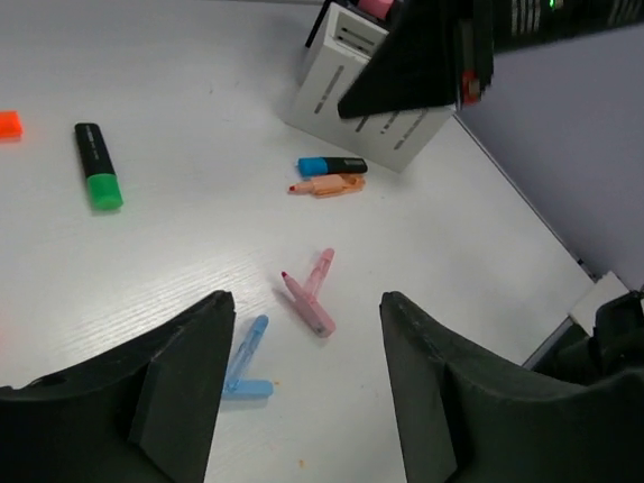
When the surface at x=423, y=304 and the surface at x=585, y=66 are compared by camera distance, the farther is the surface at x=585, y=66.
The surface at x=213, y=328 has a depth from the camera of 0.126 metres.
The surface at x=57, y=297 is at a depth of 0.356 metres.
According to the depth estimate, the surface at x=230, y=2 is 0.699 metres from the camera.
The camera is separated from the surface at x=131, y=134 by 0.477 metres.
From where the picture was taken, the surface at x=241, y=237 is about 0.468 metres away.
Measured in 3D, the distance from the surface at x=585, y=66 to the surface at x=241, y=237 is 0.611 metres.
